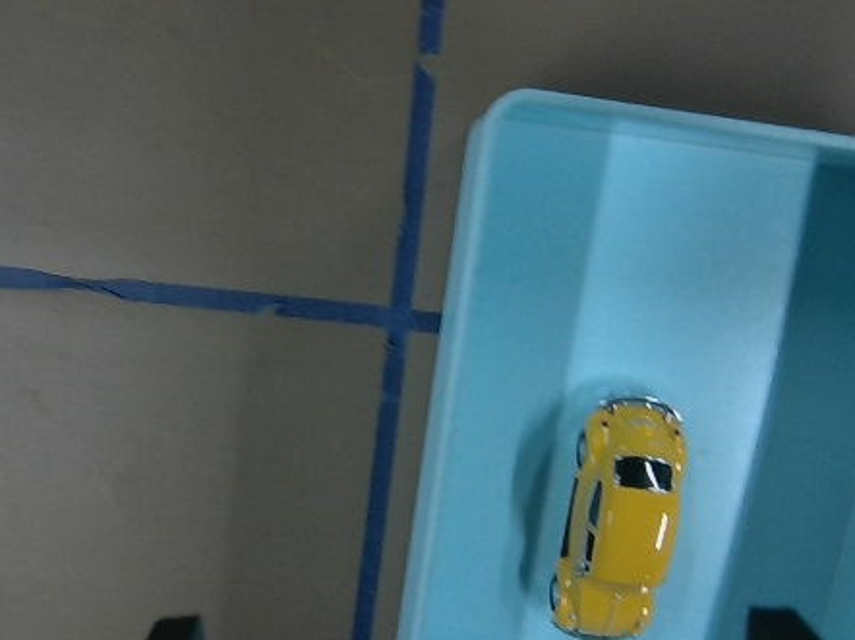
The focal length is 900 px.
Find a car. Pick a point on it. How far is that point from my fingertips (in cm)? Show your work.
Where the fingertips would meet: at (468, 633), depth ≈ 16.0 cm
Car: at (619, 536), depth ≈ 39.9 cm
Forward = object depth − fingertip depth = 39.9 − 16.0 = 23.9 cm
Right of the fingertips ≈ 8.5 cm
Down from the fingertips ≈ 4.3 cm
Distance = √(forward² + right² + down²) = √(23.9² + 8.5² + 4.3²) = 25.7 cm
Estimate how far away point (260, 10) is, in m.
0.384
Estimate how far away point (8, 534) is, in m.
0.434
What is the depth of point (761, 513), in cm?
45.0
